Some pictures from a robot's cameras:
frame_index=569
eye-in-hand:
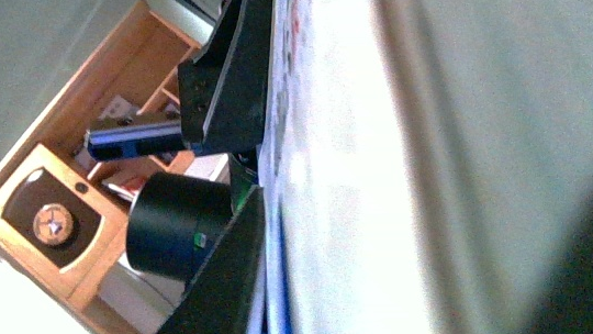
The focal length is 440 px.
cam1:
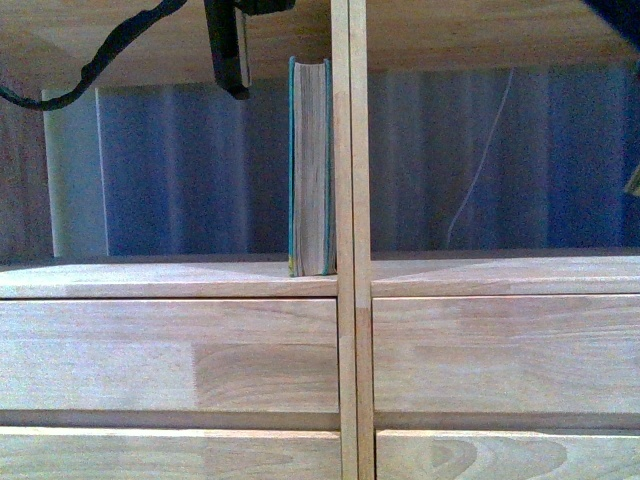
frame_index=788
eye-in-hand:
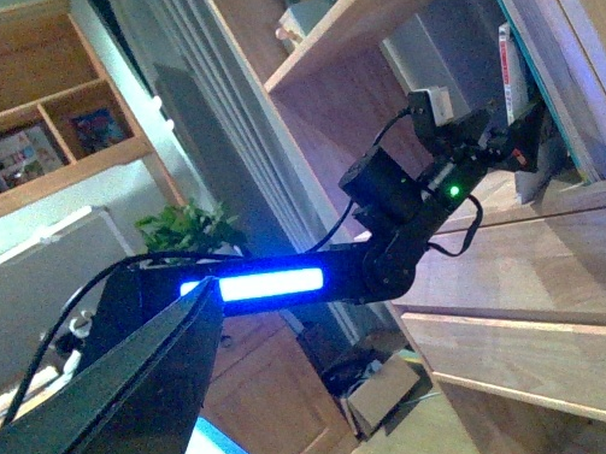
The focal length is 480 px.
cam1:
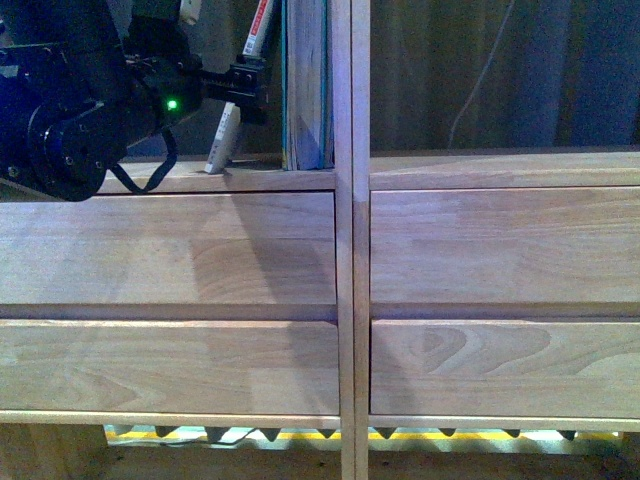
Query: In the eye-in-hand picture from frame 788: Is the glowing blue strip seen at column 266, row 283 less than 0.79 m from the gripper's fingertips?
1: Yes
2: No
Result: 1
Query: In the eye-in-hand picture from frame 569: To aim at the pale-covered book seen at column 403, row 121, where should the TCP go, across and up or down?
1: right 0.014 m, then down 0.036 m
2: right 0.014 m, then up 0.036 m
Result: 2
